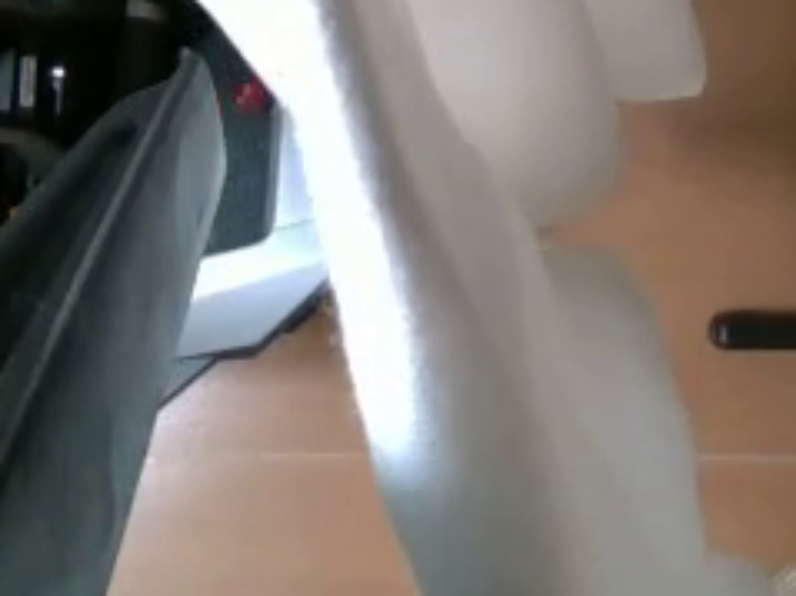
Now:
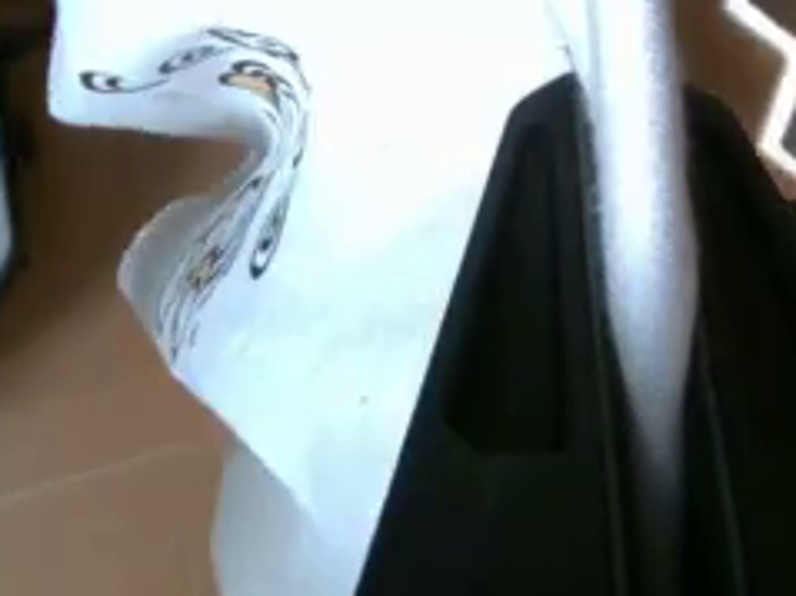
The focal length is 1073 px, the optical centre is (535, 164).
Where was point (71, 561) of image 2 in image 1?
[362, 532]
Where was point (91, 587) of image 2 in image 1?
[373, 563]
